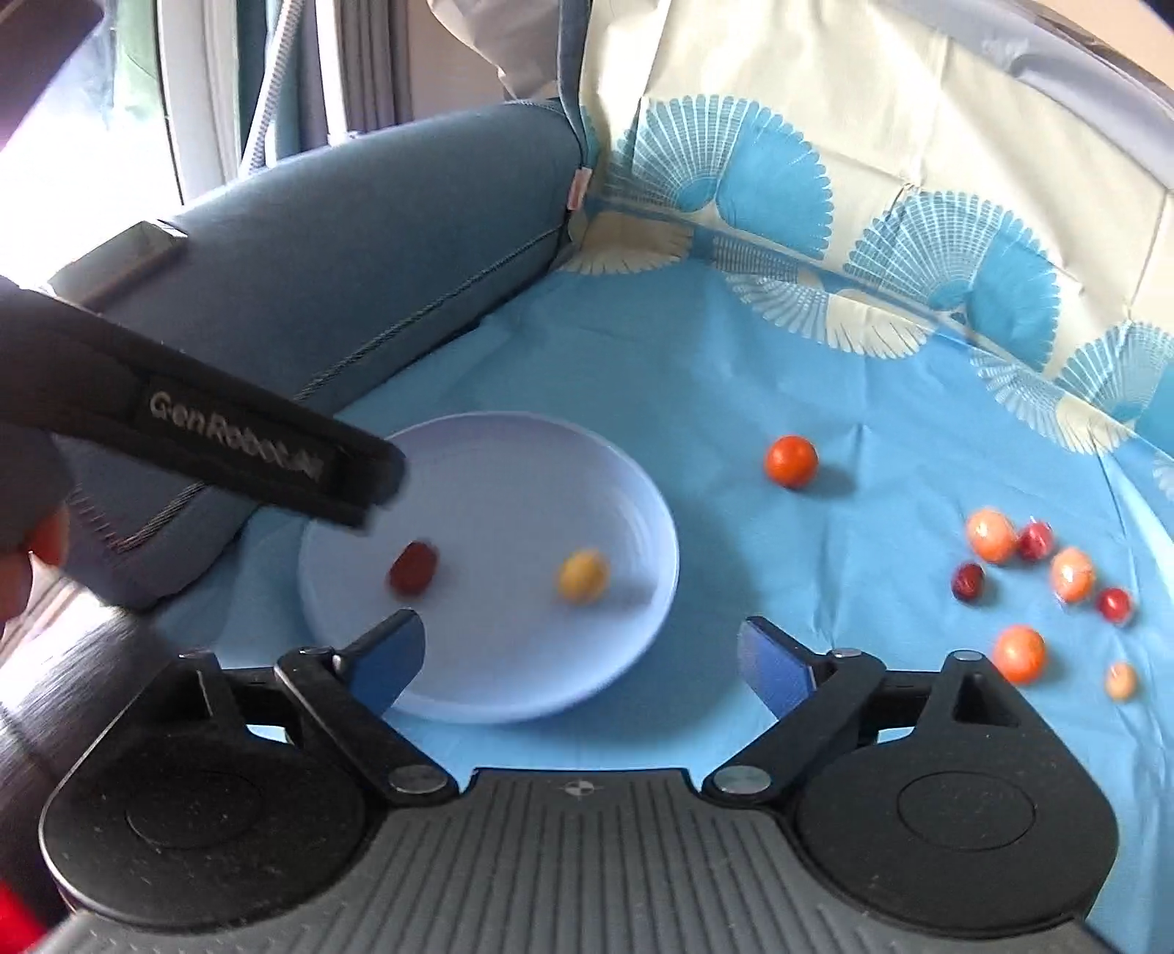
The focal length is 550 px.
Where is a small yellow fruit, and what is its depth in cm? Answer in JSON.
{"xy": [582, 577], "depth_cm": 27.4}
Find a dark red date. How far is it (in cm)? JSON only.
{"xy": [413, 567], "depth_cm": 27.0}
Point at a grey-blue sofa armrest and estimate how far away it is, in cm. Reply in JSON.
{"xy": [367, 243], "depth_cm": 34.5}
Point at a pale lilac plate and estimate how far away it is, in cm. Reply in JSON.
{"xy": [514, 470], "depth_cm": 33.4}
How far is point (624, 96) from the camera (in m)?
0.509
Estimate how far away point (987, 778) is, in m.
0.047
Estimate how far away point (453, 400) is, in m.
0.395
